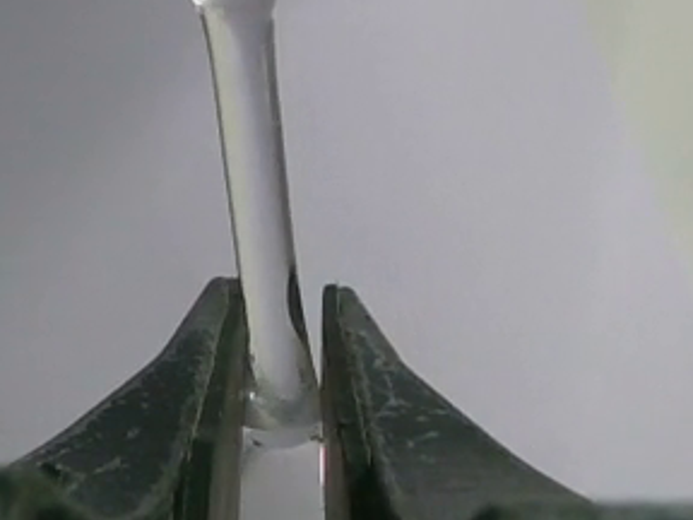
Input: If I'm looking through this camera, how far away is the surface at (18,446)? Roughly is fine.
Output: 842 mm.
Input: Let me know the depth of the surface at (133,468). Roughly is fine.
Output: It's roughly 89 mm from the lens.
Input: Determine whether the surface at (174,290) is positioned at a distance of less than 1700 mm from the camera. True or false?
Output: True
